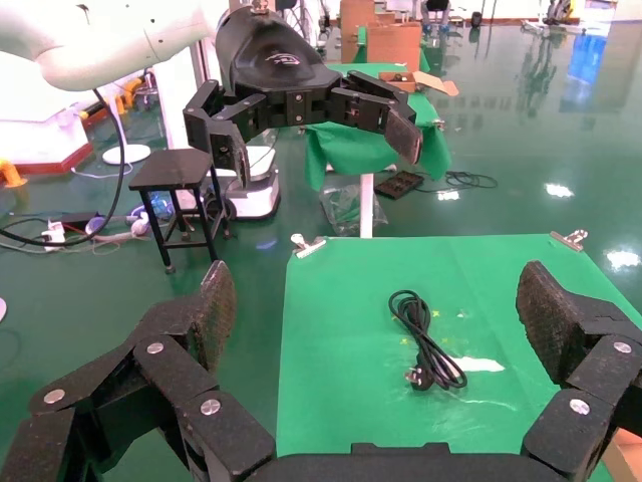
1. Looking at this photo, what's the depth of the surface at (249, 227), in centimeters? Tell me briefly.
The surface at (249, 227) lies at roughly 204.5 centimeters from the camera.
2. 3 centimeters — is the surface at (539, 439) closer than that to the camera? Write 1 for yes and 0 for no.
0
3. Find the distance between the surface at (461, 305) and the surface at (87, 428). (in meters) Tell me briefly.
The Euclidean distance from the surface at (461, 305) to the surface at (87, 428) measures 0.685 meters.
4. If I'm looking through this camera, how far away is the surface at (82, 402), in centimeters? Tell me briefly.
Along the camera's viewing axis, the surface at (82, 402) is 8.8 centimeters out.
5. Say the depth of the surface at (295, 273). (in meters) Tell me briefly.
The estimated depth of the surface at (295, 273) from the camera is 0.798 meters.
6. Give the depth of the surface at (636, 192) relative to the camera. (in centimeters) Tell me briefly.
The surface at (636, 192) is at a depth of 204.5 centimeters.
